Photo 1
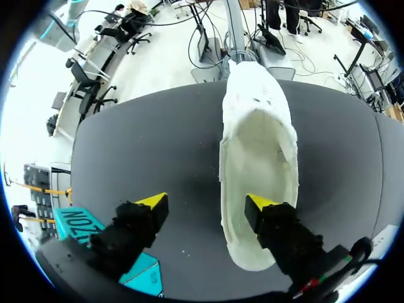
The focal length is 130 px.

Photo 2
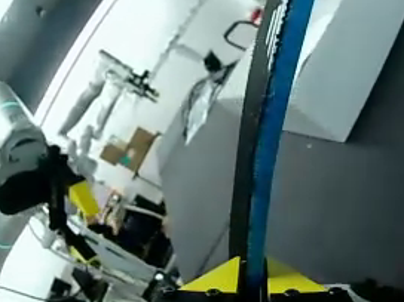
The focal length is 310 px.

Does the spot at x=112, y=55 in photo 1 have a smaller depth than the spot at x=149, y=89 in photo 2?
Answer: no
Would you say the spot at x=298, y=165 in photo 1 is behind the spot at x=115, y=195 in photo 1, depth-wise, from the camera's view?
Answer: no
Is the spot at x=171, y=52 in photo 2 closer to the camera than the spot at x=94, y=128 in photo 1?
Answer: no
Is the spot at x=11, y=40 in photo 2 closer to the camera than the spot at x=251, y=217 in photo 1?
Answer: no
